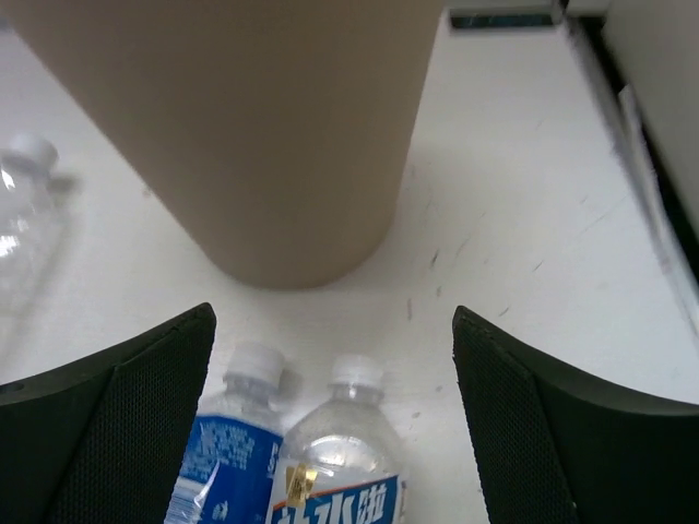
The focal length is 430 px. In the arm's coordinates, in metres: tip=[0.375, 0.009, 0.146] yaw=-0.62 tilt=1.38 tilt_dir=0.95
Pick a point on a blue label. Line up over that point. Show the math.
Blue label: pixel (367, 502)
Spot straight below the gripper: (343, 379)
Offset right in the image ≈ 0.012 m
Offset up in the image ≈ -0.059 m
Image right, in the arm's axes = (cos(yaw), sin(yaw)) = (cos(-0.62), sin(-0.62)) = (0.814, -0.581)
Image up, in the arm's axes = (-sin(yaw), cos(yaw)) = (0.581, 0.814)
Move = offset right × image right + offset up × image up = 0.012 × (0.814, -0.581) + (-0.059) × (0.581, 0.814) = (-0.025, -0.055) m
Goal = tip + move = (0.375, 0.009) + (-0.025, -0.055) = (0.350, -0.046) m
Distance to move = √((-0.025)² + (-0.055)²) = 0.060 m
Lined up already (within 0.02 m)? 0.060 ≥ 0.02, so no
